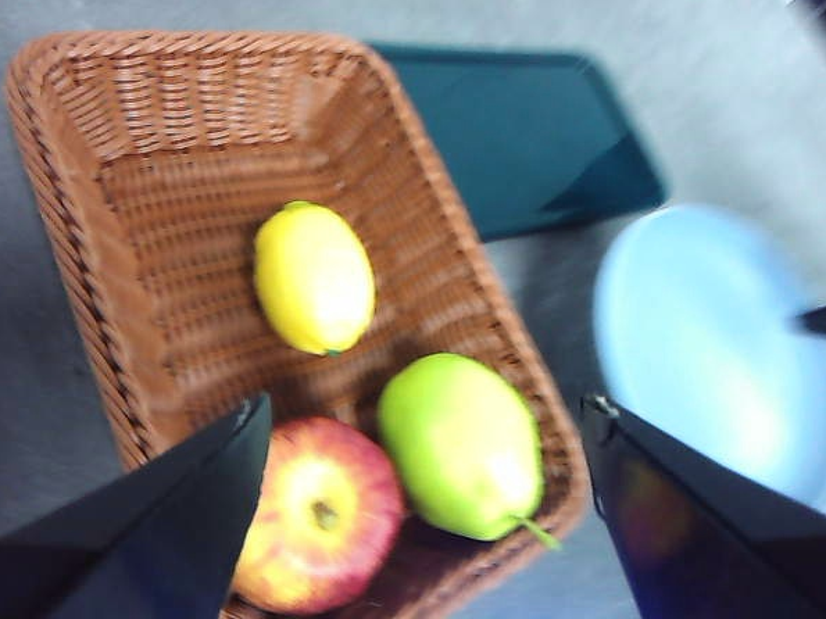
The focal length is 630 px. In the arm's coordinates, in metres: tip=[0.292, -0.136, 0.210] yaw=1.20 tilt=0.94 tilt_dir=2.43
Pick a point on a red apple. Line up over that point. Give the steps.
Red apple: at (321, 515)
Going straight down, the gripper lands at: (250, 536)
Offset right in the picture ≈ 0.014 m
Offset up in the picture ≈ 0.000 m
Picture right, in the arm's axes = (cos(yaw), sin(yaw)) = (cos(1.20), sin(1.20)) = (0.362, 0.932)
Picture up, in the arm's axes = (-sin(yaw), cos(yaw)) = (-0.932, 0.362)
Move = offset right × picture right + offset up × picture up = 0.014 × (0.362, 0.932) + 0.000 × (-0.932, 0.362) = (0.005, 0.013) m
Goal = tip + move = (0.292, -0.136) + (0.005, 0.013) = (0.297, -0.123) m
Length of the move = √(0.005² + 0.013²) = 0.014 m
Already lined up (within 0.02 m)? 0.014 < 0.02, so yes
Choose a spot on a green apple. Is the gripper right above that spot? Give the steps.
Green apple: at (462, 442)
Going straight down, the gripper lands at: (250, 536)
Offset right in the picture ≈ 0.072 m
Offset up in the picture ≈ 0.032 m
Picture right, in the arm's axes = (cos(yaw), sin(yaw)) = (cos(1.20), sin(1.20)) = (0.362, 0.932)
Picture up, in the arm's axes = (-sin(yaw), cos(yaw)) = (-0.932, 0.362)
Move = offset right × picture right + offset up × picture up = 0.072 × (0.362, 0.932) + 0.032 × (-0.932, 0.362) = (-0.004, 0.079) m
Goal = tip + move = (0.292, -0.136) + (-0.004, 0.079) = (0.288, -0.057) m
Length of the move = √((-0.004)² + 0.079²) = 0.079 m
Lined up (within 0.02 m)? 0.079 ≥ 0.02, so no
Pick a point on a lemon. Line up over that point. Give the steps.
Lemon: at (314, 279)
Going straight down, the gripper lands at: (250, 536)
Offset right in the picture ≈ 0.003 m
Offset up in the picture ≈ 0.104 m
Picture right, in the arm's axes = (cos(yaw), sin(yaw)) = (cos(1.20), sin(1.20)) = (0.362, 0.932)
Picture up, in the arm's axes = (-sin(yaw), cos(yaw)) = (-0.932, 0.362)
Move = offset right × picture right + offset up × picture up = 0.003 × (0.362, 0.932) + 0.104 × (-0.932, 0.362) = (-0.096, 0.040) m
Goal = tip + move = (0.292, -0.136) + (-0.096, 0.040) = (0.196, -0.096) m
Length of the move = √((-0.096)² + 0.040²) = 0.104 m
Already lined up (within 0.02 m)? 0.104 ≥ 0.02, so no
